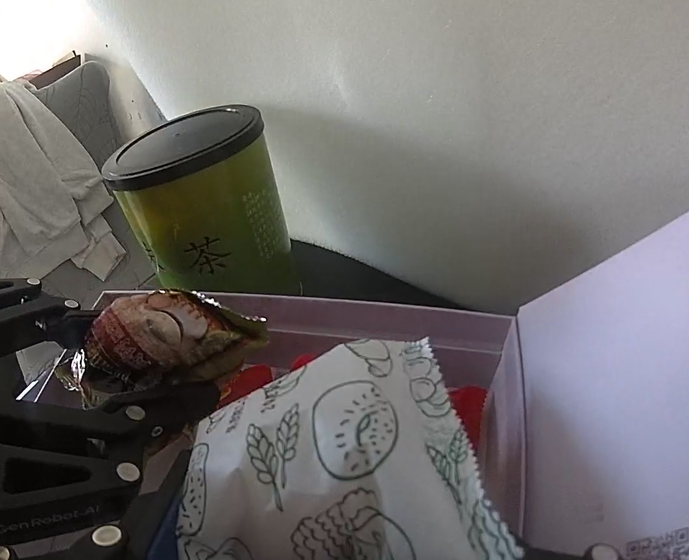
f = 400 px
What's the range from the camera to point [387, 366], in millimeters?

92 millimeters.

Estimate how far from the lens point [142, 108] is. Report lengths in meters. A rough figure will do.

0.75 meters.

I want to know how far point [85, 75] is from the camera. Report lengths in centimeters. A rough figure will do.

60 centimeters.

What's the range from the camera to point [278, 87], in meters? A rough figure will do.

0.18 meters.

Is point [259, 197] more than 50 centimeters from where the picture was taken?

No.

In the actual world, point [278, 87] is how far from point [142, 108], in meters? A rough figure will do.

0.75 meters.

